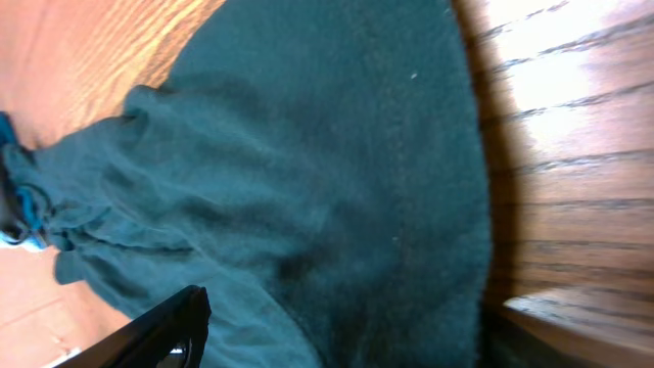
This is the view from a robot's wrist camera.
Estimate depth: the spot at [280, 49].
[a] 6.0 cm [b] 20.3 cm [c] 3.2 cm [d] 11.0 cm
d

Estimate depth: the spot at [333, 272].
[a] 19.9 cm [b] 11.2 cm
b

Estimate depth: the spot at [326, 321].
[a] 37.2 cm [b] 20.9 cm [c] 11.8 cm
c

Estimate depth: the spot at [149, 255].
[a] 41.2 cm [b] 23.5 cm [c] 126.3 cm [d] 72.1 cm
b

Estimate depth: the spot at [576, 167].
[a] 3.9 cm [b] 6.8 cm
b

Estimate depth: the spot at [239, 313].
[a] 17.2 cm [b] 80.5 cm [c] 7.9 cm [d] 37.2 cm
a

